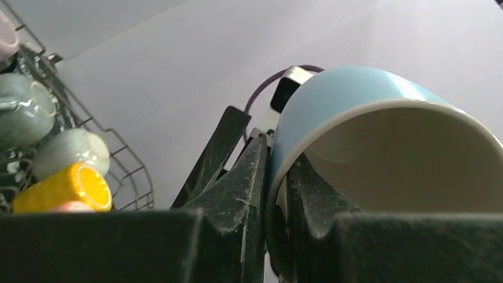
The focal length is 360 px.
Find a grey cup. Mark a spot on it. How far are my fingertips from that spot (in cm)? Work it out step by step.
Where the fingertips would meet: at (277, 152), depth ≈ 14.9 cm
Grey cup: at (26, 108), depth ≈ 43.9 cm
Ahead = object depth - fingertip depth = 43.9 - 14.9 = 29.0 cm
Right of the fingertips ≈ -31.6 cm
Down from the fingertips ≈ -1.7 cm
Straight-line distance = √(ahead² + right² + down²) = √(29.0² + (-31.6)² + (-1.7)²) = 42.9 cm
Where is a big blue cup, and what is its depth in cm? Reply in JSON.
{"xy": [394, 147], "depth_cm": 17.0}
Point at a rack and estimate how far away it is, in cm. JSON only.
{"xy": [129, 181], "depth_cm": 76.8}
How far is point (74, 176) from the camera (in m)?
0.46
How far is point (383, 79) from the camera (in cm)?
12.7
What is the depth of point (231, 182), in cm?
10.0
